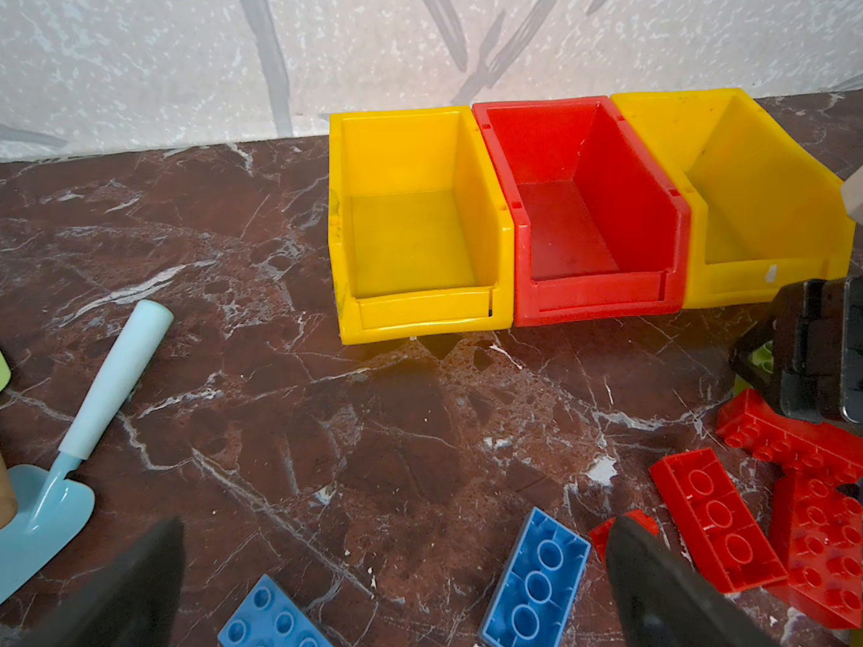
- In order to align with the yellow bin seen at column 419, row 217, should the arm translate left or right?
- right
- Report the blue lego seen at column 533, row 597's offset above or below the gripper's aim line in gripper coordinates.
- 136 millimeters down
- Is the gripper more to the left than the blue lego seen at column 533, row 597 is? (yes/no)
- yes
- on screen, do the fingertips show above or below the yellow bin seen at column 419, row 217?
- below
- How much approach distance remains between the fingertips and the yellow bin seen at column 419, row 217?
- 321 millimeters
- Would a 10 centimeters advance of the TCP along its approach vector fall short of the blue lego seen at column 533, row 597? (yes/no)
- no
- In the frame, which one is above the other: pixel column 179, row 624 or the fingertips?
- the fingertips
